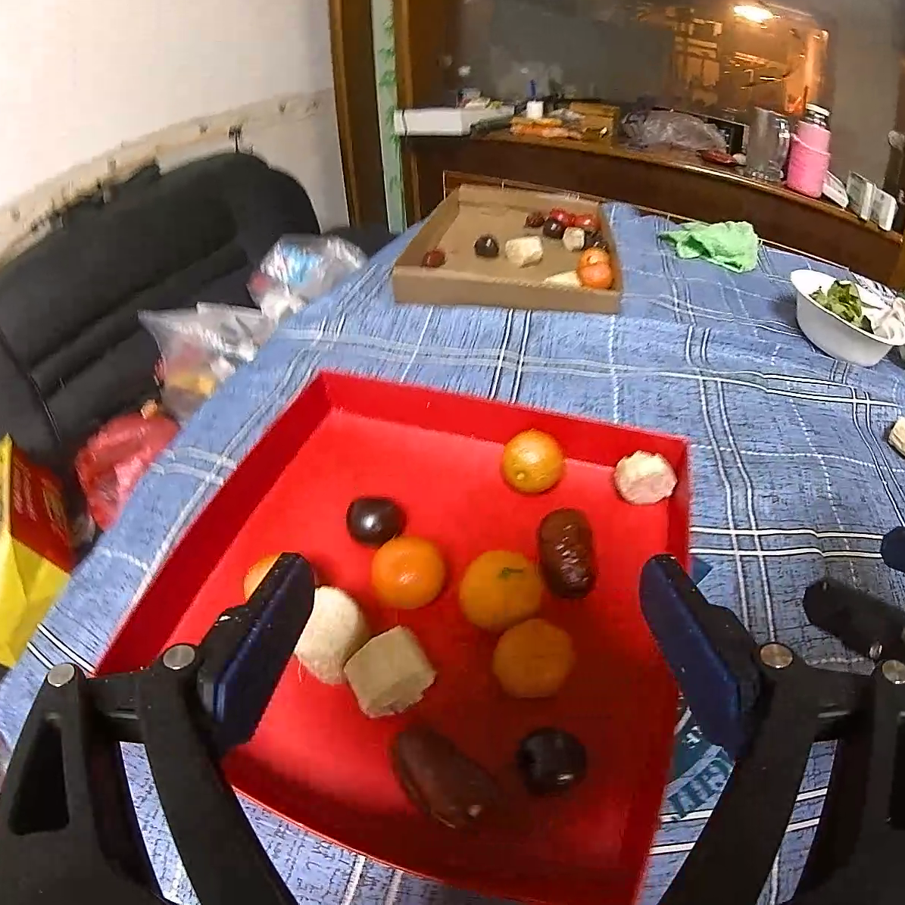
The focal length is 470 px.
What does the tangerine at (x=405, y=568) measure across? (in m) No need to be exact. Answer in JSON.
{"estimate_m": 0.03}
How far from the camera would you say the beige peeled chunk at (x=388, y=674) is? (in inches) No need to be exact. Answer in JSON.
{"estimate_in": 6}
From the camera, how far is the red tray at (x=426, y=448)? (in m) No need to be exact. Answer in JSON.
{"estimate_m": 0.28}
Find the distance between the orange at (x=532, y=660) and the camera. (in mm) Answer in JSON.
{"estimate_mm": 165}
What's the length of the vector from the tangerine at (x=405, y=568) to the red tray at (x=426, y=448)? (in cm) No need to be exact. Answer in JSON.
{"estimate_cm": 10}
